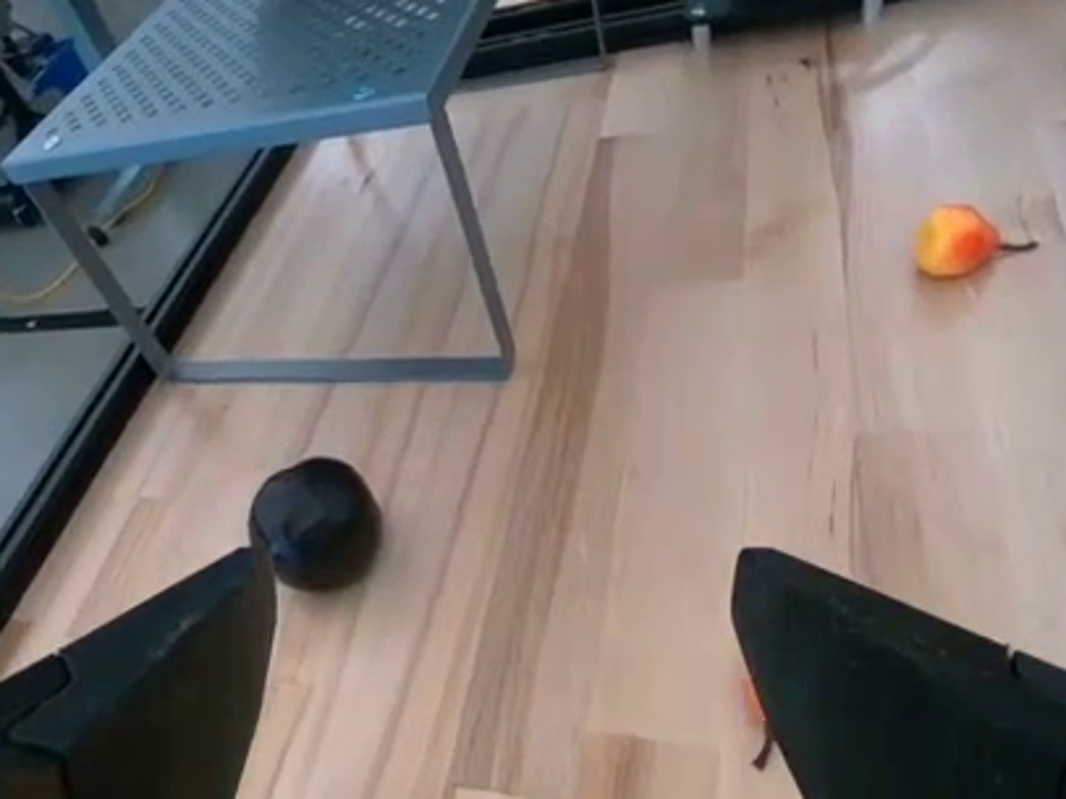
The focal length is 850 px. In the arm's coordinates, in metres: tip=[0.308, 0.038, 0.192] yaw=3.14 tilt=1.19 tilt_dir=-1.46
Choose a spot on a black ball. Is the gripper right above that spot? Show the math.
Black ball: at (315, 522)
Spot straight below the gripper: below the image
Gap right in the image ≈ -0.105 m
Gap up in the image ≈ 0.167 m
Image right, in the arm's axes = (cos(yaw), sin(yaw)) = (cos(3.14), sin(3.14)) = (-1.000, 0.002)
Image up, in the arm's axes = (-sin(yaw), cos(yaw)) = (-0.002, -1.000)
Move = gap right * image right + gap up * image up = -0.105 * (-1.000, 0.002) + 0.167 * (-0.002, -1.000) = (0.105, -0.167) m
Target = tip + move = (0.308, 0.038) + (0.105, -0.167) = (0.413, -0.129) m
Length of the move = sqrt(0.105^2 + (-0.167)^2) = 0.197 m
Lined up (within 0.02 m)? 0.197 >= 0.02, so no
